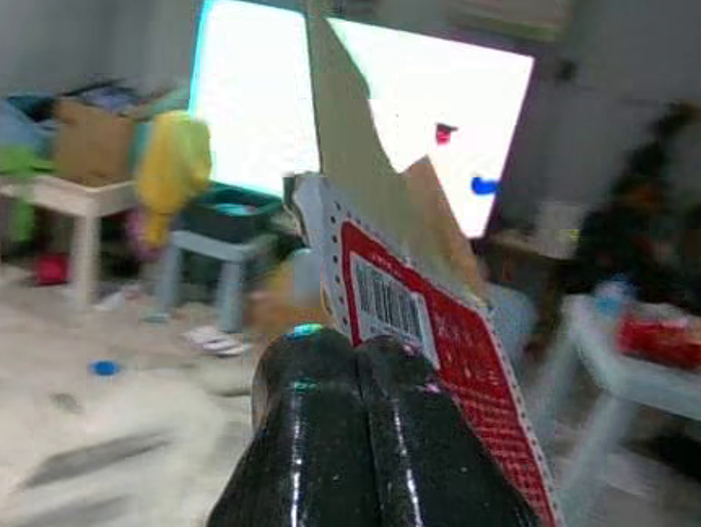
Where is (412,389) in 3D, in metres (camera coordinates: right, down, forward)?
(0.007, 0.015, 0.077)

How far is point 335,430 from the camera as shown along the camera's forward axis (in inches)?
2.70

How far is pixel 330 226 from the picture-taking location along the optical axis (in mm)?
127

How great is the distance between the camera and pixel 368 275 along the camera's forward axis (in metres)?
0.14

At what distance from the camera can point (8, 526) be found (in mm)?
1102

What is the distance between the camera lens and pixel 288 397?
0.07 meters

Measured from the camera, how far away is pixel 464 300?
0.19m

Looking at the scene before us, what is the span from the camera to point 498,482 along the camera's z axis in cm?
6.6

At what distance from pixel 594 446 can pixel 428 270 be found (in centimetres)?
123.3

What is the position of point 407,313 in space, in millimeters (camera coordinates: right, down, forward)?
(13, 12, 155)

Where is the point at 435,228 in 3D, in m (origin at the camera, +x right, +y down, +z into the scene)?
(0.024, -0.010, 0.196)

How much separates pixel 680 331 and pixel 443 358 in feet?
4.34

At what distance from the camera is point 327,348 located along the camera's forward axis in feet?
0.30

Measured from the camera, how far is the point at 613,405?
4.113ft
